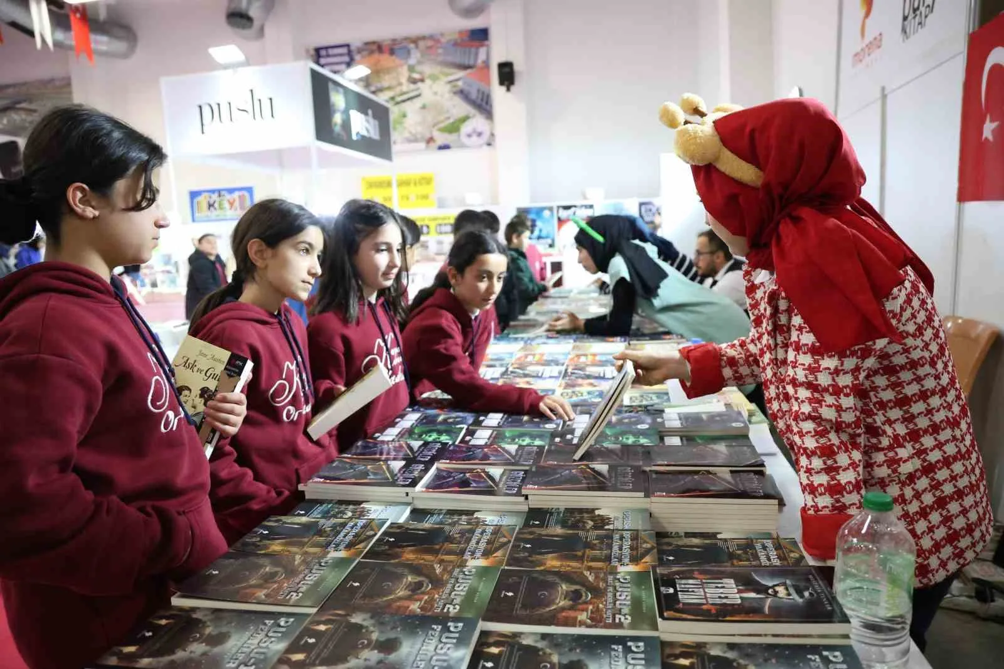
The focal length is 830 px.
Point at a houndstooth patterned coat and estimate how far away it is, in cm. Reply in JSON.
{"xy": [863, 421], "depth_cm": 121.5}
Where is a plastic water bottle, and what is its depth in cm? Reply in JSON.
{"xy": [876, 583], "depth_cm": 114.1}
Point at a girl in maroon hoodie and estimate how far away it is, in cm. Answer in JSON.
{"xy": [277, 364], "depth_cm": 169.2}
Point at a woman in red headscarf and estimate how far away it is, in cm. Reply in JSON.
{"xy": [834, 337], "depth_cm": 110.9}
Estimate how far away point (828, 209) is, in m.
1.192
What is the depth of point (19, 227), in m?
1.139
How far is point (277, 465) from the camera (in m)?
1.660
